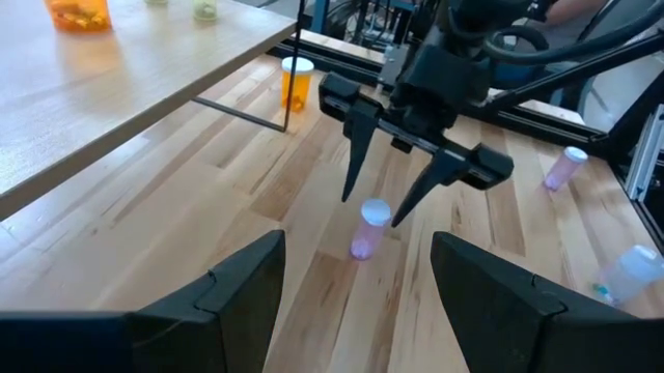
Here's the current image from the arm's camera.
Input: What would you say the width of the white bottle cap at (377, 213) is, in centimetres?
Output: 2.6 cm.
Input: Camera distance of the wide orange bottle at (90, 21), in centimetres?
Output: 25.6 cm.
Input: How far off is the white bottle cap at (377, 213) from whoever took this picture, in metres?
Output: 0.291 m.
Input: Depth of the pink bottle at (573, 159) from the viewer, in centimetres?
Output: 43.8 cm.
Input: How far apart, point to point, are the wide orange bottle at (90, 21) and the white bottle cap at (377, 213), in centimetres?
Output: 27.3 cm.
